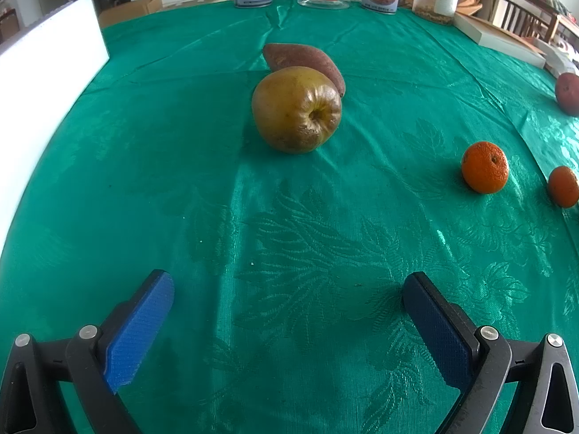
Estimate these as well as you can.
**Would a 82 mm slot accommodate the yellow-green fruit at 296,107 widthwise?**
Yes

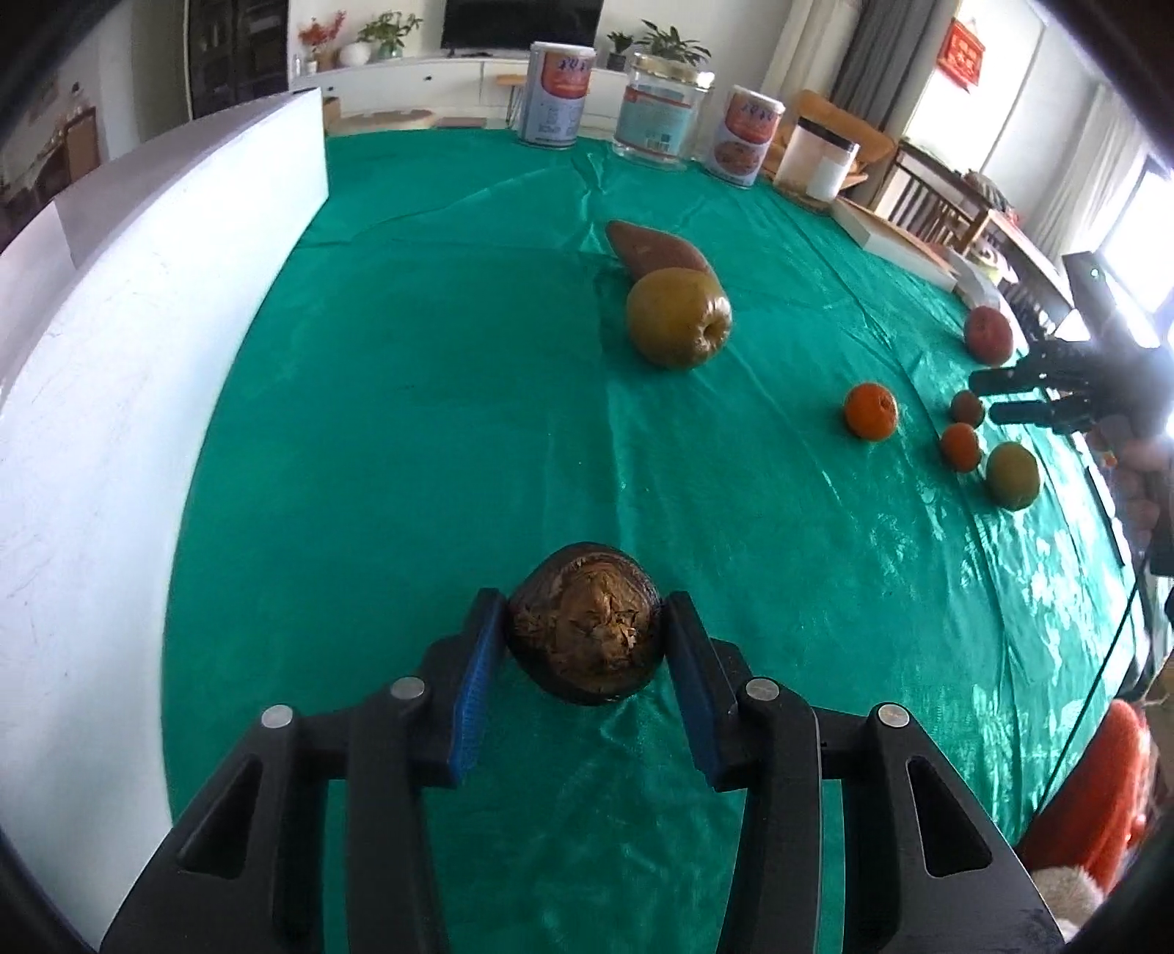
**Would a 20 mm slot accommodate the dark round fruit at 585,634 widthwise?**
No

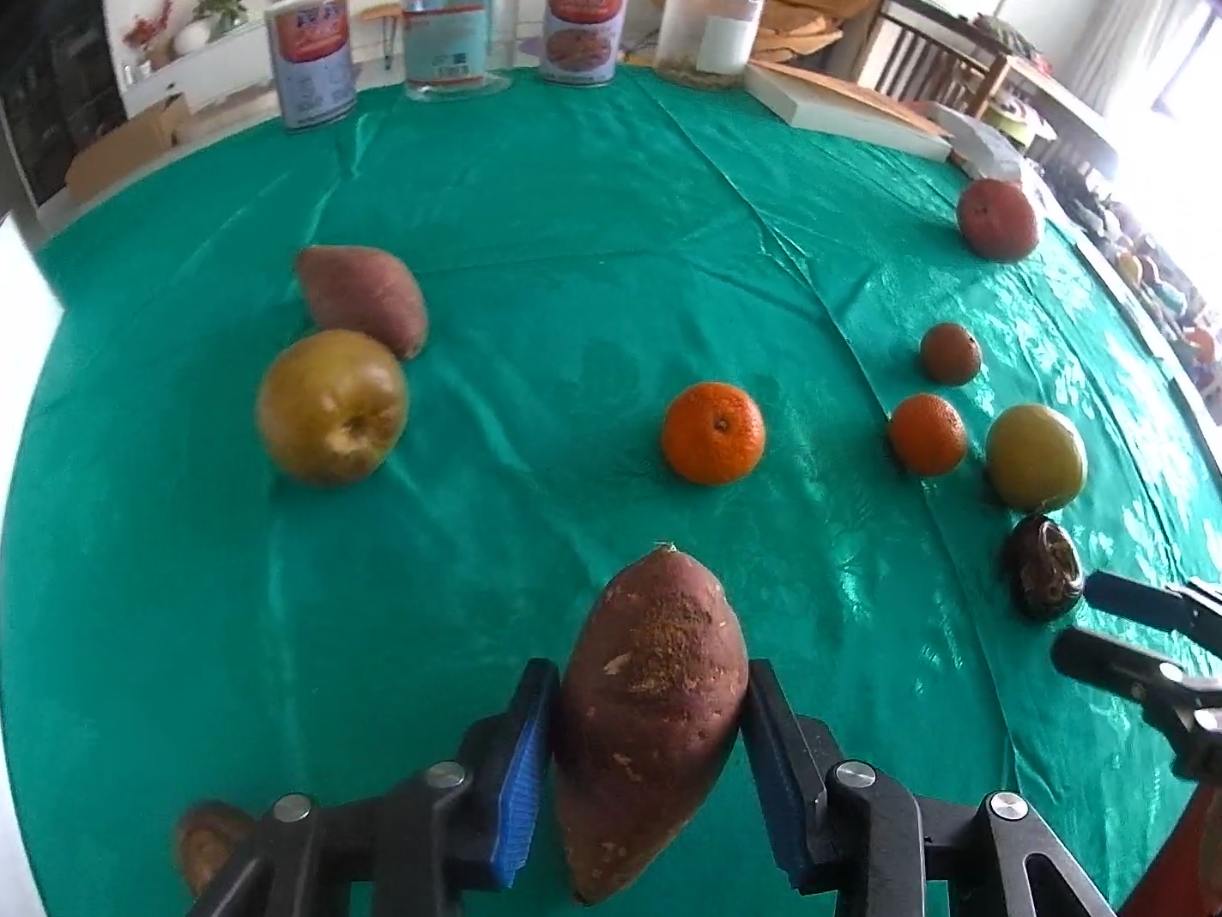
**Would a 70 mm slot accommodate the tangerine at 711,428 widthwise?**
Yes

